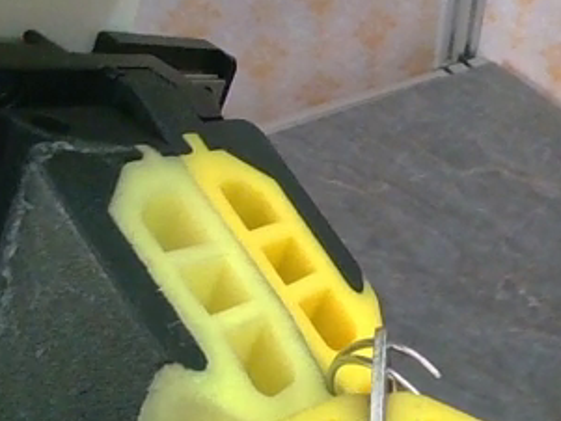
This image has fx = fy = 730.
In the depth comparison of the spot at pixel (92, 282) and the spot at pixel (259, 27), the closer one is the spot at pixel (92, 282).
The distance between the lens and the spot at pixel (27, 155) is 10.9 cm.
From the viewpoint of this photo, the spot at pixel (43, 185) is 9.9 cm away.
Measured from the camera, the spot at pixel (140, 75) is 13.1 cm away.
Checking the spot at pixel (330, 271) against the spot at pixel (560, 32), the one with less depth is the spot at pixel (330, 271).
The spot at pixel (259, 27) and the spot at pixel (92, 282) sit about 67.6 cm from each other.
